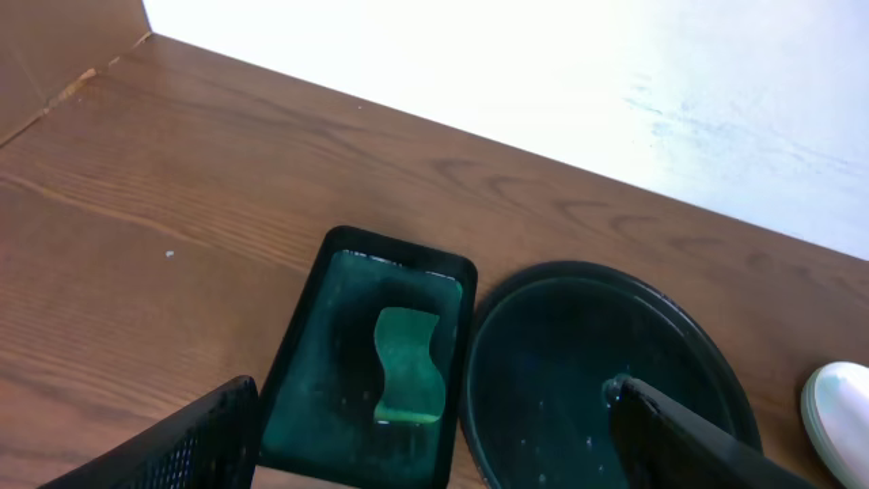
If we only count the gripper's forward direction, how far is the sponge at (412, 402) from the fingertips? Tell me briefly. Approx. 24.8 cm.
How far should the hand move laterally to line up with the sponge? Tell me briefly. 2.6 cm to the left or so.
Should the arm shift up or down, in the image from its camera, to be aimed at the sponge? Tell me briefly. The gripper should go down.
